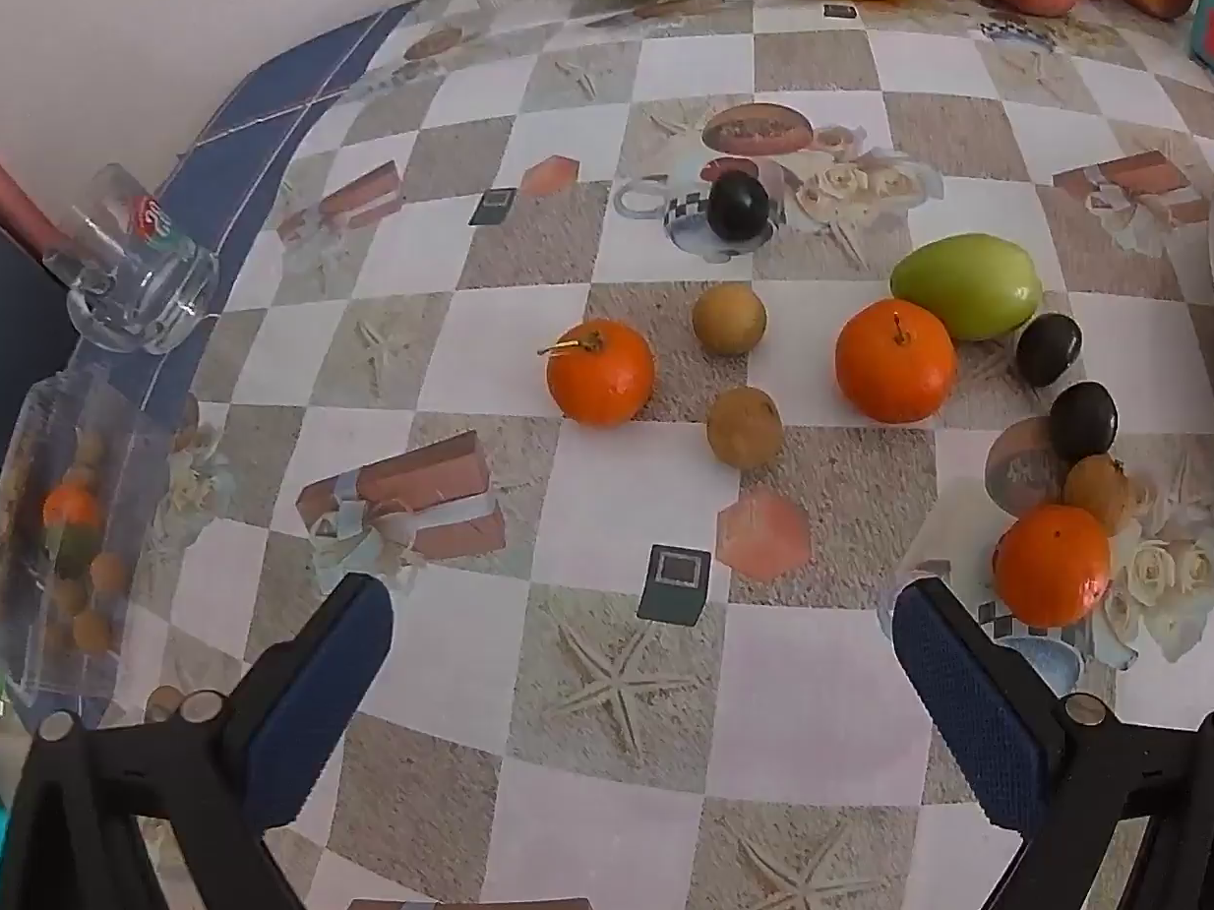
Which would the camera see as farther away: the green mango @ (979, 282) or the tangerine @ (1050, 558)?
green mango

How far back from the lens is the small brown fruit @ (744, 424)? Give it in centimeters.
18.4

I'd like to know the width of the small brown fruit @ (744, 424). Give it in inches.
0.9

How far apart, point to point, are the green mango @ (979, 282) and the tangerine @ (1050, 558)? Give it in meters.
0.090

